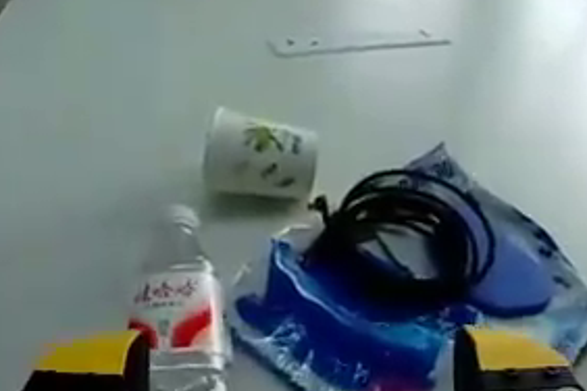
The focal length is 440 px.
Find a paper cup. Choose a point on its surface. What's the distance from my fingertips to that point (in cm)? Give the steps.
Where the fingertips would meet: pixel (295, 313), depth ~ 12.4 cm
Paper cup: pixel (254, 157), depth ~ 31.5 cm
Forward = object depth - fingertip depth = 31.5 - 12.4 = 19.1 cm
Right of the fingertips ~ -3.2 cm
Down from the fingertips ~ -4.1 cm
Straight-line distance = sqrt(forward**2 + right**2 + down**2) = sqrt(19.1**2 + (-3.2)**2 + (-4.1)**2) = 19.8 cm
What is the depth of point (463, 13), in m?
0.797
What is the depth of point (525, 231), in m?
0.327
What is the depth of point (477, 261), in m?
0.279
